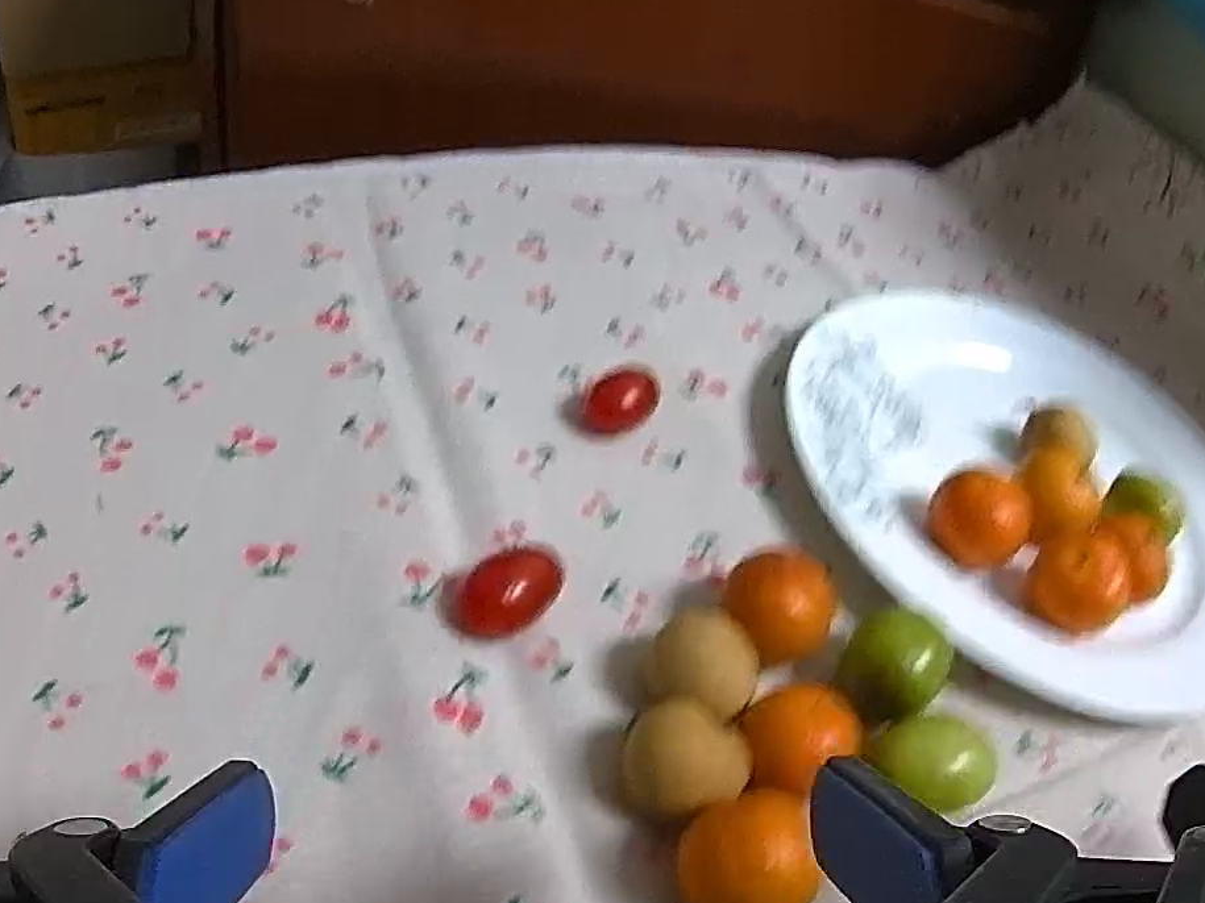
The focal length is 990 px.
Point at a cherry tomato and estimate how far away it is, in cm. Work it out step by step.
Location: (510, 586)
Endpoints: (453, 619), (561, 565)
Apparent span = √((561 − 453)² + (619 − 565)²) = 121 px
Actual span ≈ 3.1 cm
Depth = focal length × actual span / apparent span = 990 × 3.1 / 121 = 25.4 cm
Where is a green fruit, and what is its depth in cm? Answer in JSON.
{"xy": [940, 758], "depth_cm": 22.3}
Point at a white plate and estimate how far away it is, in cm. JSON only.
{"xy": [905, 391], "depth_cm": 34.8}
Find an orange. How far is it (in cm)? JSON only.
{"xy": [743, 860], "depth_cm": 19.5}
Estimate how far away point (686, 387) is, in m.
0.34
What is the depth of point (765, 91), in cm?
45.2
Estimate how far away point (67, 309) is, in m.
0.32
